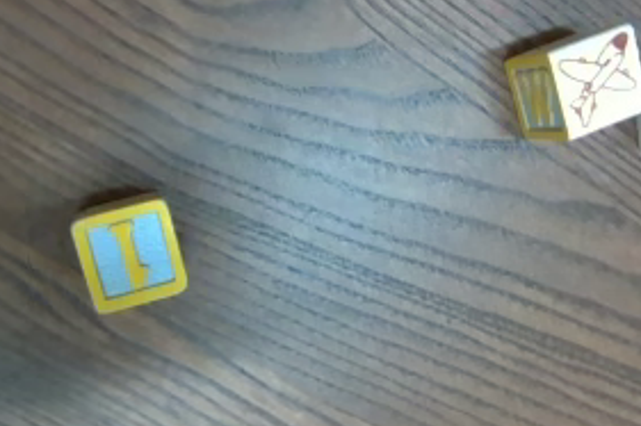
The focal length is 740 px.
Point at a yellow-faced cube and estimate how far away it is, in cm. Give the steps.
Position in the image: (124, 240)
Edge pixels: (116, 204), (142, 303)
Apparent size = sqrt((142 - 116)^2 + (303 - 204)^2) = 102 px
True size: about 3.1 cm
Depth = focal length * true size / apparent size = 740 * 3.1 / 102 = 22.5 cm
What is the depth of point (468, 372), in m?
0.284
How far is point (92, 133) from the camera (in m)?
0.246
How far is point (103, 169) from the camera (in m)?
0.249
